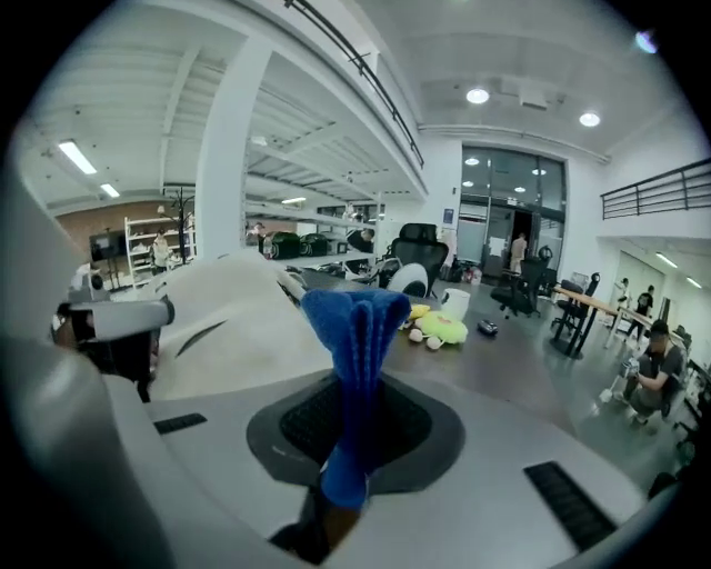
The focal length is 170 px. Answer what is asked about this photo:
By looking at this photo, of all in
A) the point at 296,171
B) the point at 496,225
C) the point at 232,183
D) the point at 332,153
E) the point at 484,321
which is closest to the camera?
the point at 484,321

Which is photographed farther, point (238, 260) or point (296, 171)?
point (296, 171)

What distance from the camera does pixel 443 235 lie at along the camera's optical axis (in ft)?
14.965

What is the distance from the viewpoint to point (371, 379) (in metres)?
0.087

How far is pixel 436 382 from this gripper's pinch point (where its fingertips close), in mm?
216

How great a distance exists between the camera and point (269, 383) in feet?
0.518

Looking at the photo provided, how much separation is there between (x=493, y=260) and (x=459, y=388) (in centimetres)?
571.1

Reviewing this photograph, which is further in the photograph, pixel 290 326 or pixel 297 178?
pixel 297 178

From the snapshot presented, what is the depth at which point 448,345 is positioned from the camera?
35.0 cm

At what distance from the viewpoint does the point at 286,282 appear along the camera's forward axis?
0.303 meters

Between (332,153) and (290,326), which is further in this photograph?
(332,153)

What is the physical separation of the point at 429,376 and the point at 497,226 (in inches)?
229.79

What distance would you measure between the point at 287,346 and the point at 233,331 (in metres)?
0.071

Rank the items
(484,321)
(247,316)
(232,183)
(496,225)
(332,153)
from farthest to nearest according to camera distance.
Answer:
(496,225) → (332,153) → (232,183) → (484,321) → (247,316)

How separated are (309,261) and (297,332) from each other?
140.5 cm

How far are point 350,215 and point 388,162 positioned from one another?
5.078 feet

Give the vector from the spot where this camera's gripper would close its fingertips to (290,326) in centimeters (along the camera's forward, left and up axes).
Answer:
(11.7, 9.1, -0.4)

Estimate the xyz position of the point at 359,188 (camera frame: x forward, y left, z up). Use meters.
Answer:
(1.855, 0.009, 1.175)

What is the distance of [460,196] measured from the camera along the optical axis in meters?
4.176

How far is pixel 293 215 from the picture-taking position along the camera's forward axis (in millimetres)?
1210

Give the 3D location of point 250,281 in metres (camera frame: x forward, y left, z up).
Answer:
(0.258, 0.188, 0.007)

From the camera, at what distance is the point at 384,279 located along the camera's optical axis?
127.6 centimetres

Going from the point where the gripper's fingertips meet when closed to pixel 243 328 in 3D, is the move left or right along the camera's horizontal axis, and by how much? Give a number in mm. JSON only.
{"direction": "left", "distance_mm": 142}

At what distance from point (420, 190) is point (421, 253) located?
373.6 cm

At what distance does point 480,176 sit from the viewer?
12.877 ft

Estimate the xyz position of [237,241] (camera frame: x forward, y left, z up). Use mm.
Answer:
(816, 702, 251)

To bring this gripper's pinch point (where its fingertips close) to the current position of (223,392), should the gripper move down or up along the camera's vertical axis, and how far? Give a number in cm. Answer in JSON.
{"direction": "down", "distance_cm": 6.2}
